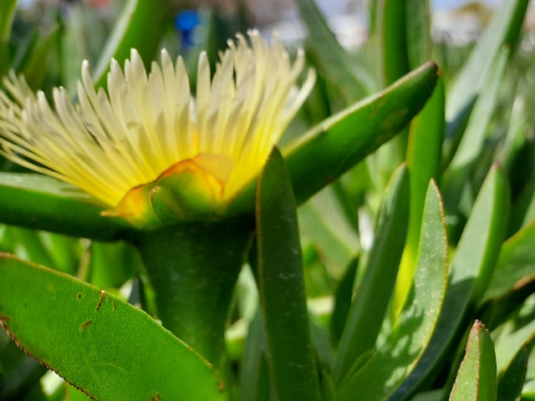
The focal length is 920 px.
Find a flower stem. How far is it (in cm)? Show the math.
Location: (195, 279)
Edge pixels: (193, 224), (205, 357)
Size in pixels = √((205 − 193)² + (357 − 224)²) = 134 px
Actual size ≈ 3.3 cm
Depth = focal length × actual size ÷ size in pixels = 920 × 3.3 ÷ 134 = 22.7 cm
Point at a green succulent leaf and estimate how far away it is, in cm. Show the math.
Location: (421, 178)
Edge pixels: (398, 308), (440, 79)
Size in pixels = √((440 − 398)² + (308 − 79)²) = 233 px
Actual size ≈ 6.4 cm
Depth = focal length × actual size ÷ size in pixels = 920 × 6.4 ÷ 233 = 25.3 cm
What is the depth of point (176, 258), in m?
0.22
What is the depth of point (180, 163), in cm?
21.0
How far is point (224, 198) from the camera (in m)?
0.22
